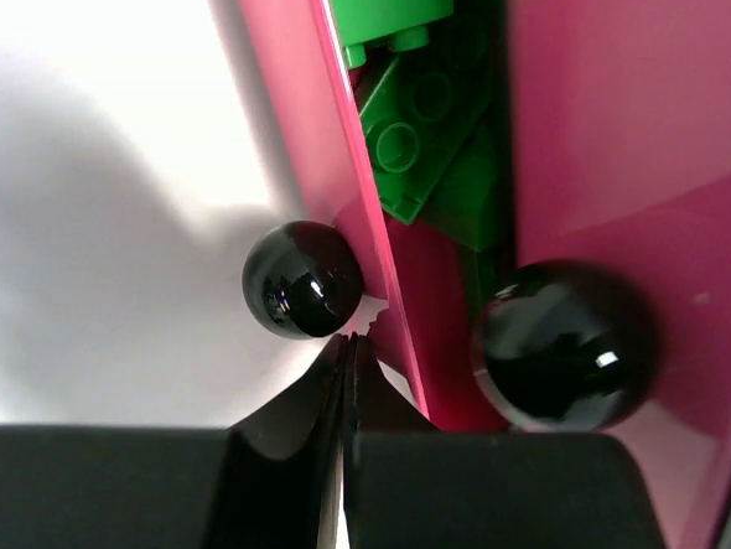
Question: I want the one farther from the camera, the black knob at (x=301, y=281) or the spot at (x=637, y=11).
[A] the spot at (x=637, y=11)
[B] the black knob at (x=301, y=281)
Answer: [B] the black knob at (x=301, y=281)

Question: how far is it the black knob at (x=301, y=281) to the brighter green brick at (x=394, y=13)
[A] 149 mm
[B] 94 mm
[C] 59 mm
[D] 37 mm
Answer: [C] 59 mm

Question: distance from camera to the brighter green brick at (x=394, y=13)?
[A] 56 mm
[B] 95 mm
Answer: [B] 95 mm

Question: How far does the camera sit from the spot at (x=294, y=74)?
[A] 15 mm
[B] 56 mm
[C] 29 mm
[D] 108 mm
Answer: [D] 108 mm

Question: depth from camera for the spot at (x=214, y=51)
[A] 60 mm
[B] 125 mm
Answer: [B] 125 mm

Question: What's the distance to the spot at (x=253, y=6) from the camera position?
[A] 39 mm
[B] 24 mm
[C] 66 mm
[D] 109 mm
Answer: [D] 109 mm

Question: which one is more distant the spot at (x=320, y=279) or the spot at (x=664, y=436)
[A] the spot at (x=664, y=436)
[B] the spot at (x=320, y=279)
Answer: [B] the spot at (x=320, y=279)

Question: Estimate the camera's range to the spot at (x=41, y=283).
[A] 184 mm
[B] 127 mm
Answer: [B] 127 mm

